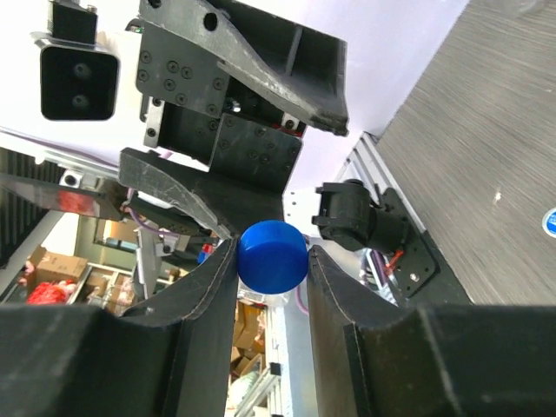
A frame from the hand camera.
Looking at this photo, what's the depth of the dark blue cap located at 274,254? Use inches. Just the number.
5.2
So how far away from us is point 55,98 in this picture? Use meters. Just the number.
0.186
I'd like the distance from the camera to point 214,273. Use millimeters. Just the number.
103
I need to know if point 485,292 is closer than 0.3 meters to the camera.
no
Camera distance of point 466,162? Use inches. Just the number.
18.0
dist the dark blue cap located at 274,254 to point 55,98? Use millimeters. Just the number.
155
